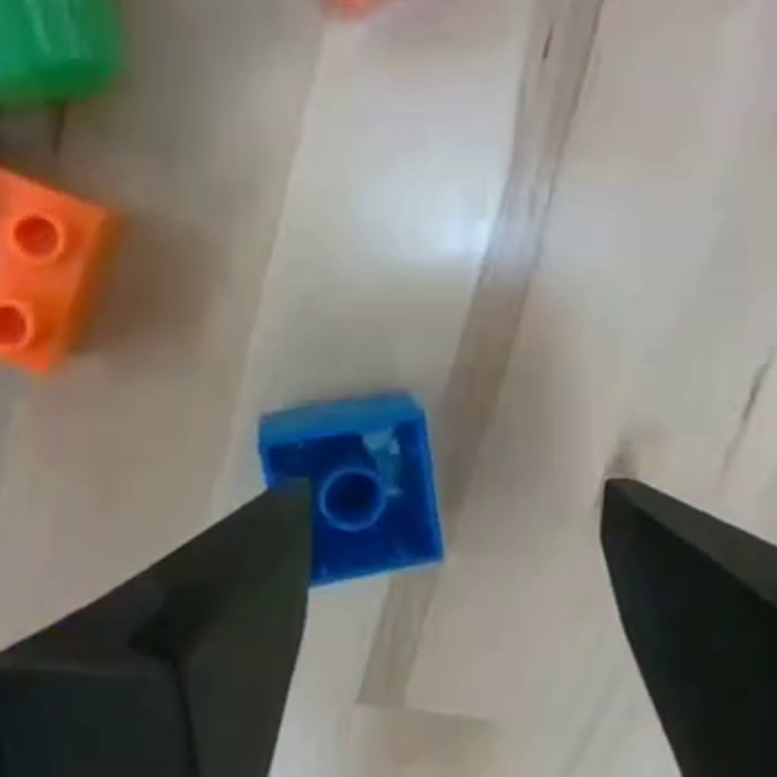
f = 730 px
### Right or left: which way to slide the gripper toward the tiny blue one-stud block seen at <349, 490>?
left

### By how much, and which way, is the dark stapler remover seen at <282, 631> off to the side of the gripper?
I can't tell, because I don't see any dark stapler remover.

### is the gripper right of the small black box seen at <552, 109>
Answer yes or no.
The camera can't see the small black box from here.

